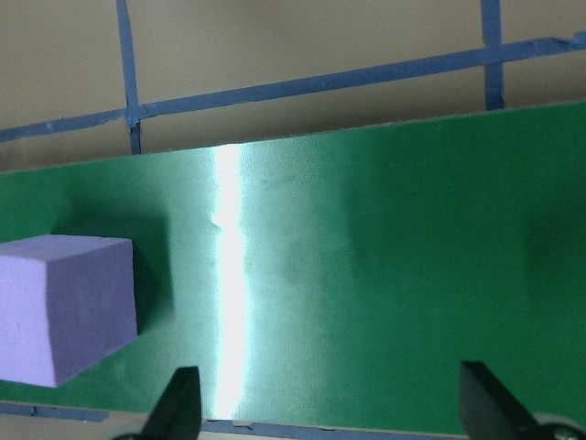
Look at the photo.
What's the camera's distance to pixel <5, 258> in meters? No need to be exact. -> About 0.20 m from the camera.
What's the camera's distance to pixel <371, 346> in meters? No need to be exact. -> About 0.21 m from the camera.
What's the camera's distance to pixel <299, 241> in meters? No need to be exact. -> About 0.21 m from the camera.
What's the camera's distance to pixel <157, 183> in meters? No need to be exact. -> About 0.23 m from the camera.
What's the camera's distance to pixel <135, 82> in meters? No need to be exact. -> About 0.30 m from the camera.
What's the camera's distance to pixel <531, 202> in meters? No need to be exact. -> About 0.18 m from the camera.
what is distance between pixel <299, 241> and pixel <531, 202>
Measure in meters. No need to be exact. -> ~0.11 m
